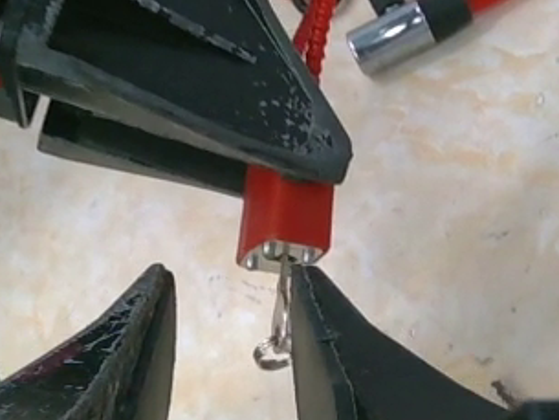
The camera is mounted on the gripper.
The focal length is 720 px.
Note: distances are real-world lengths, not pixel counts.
**Kindly provide the distance between pixel (x=44, y=334) and pixel (x=171, y=261).**
approx. 3.4 inches

**So how far is pixel (x=149, y=404) from pixel (x=191, y=81)?**
approx. 3.4 inches

**How far off is pixel (x=116, y=235) from whoever took this picture?**
approx. 16.1 inches

**Can you tell how far pixel (x=44, y=334) is from the camera?**
approx. 15.6 inches

**Tell me the distance from the camera to pixel (x=171, y=261).**
approx. 14.9 inches

**For this image, is pixel (x=191, y=81) less than 2.9 inches away from the camera?**
no

